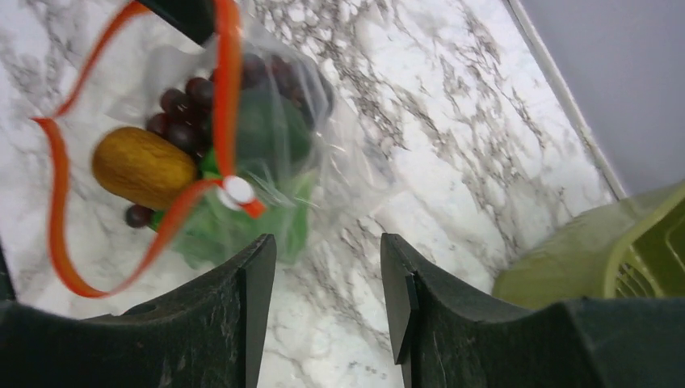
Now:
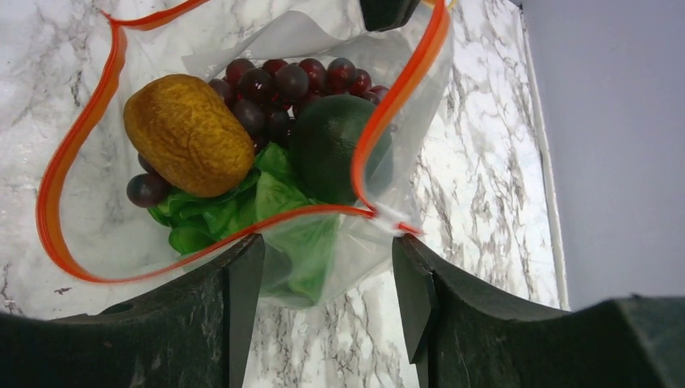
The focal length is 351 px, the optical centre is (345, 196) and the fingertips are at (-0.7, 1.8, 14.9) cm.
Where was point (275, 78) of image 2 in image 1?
[193, 96]
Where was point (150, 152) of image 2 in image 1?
[118, 192]
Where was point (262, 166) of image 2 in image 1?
[209, 167]
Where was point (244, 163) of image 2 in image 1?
[185, 175]
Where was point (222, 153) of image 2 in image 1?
[163, 175]
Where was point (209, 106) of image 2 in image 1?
[139, 145]
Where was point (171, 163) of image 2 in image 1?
[135, 195]
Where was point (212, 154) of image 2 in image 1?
[156, 179]
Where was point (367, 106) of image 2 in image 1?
[260, 97]
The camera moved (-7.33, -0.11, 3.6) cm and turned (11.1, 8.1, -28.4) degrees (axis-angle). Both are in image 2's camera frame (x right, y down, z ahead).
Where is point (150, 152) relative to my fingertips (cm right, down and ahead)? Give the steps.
Match in image 1: (118, 192)
Lens distortion: small
Without the rotation = (118, 192) rotated by (-11.1, -8.1, 28.4) degrees = (62, 130)
Parallax in x = 62 − 150 = -88 px
Pixels from centre = 62 − 345 = -283 px
Depth = (focal length × move right − pixels from centre × move ahead) ÷ parallax = (351 × (-7.33) − (-283) × 3.6) ÷ (-88) = (-2572.83 − (-1018.8)) ÷ (-88) = -1554.03 ÷ (-88) = 17.7 cm
Right of the camera = (x − centre x) × depth ÷ focal length = (150 − 345) × 17.7 ÷ 351 = -9.8 cm
Down from the camera = (y − centre y) × depth ÷ focal length = (152 − 196) × 17.7 ÷ 351 = -2.2 cm
From the fingertips = (right, down, depth) − fingertips = (-9.8, -2.2, 17.7) − (-0.7, 1.8, 14.9) = (-9.1, -4.0, 2.8) cm
Between the fingers? no
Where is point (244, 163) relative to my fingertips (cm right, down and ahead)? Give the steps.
Match in image 1: (185, 175)
Lens distortion: small
Without the rotation = (185, 175) rotated by (-11.1, -8.1, 28.4) degrees = (141, 151)
Parallax in x = 141 − 244 = -103 px
Pixels from centre = 141 − 345 = -204 px
Depth = (focal length × move right − pixels from centre × move ahead) ÷ parallax = (351 × (-7.33) − (-204) × 3.6) ÷ (-103) = (-2572.83 − (-734.4)) ÷ (-103) = -1838.43 ÷ (-103) = 17.8 cm
Right of the camera = (x − centre x) × depth ÷ focal length = (244 − 345) × 17.8 ÷ 351 = -5.1 cm
Down from the camera = (y − centre y) × depth ÷ focal length = (163 − 196) × 17.8 ÷ 351 = -1.7 cm
From the fingertips = (right, down, depth) − fingertips = (-5.1, -1.7, 17.8) − (-0.7, 1.8, 14.9) = (-4.4, -3.5, 2.9) cm
Between the fingers? no
